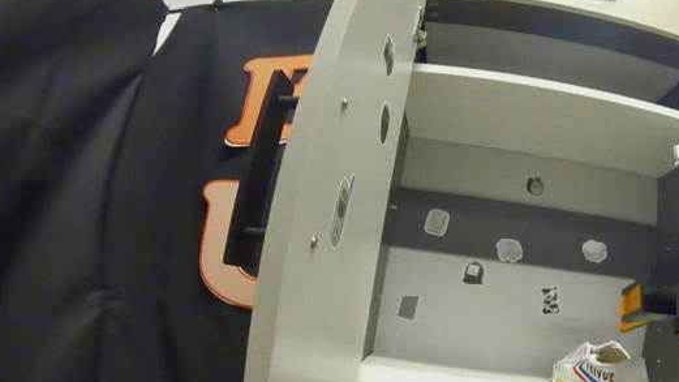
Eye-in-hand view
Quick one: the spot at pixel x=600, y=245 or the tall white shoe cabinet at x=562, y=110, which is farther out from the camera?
That's the spot at pixel x=600, y=245.

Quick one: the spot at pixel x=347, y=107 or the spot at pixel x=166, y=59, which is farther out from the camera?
That's the spot at pixel x=166, y=59.

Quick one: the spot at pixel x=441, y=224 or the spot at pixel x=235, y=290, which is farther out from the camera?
That's the spot at pixel x=235, y=290.

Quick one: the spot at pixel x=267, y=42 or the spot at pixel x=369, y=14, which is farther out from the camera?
That's the spot at pixel x=267, y=42.

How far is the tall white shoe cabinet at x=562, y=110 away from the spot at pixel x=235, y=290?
The distance is about 31 inches.

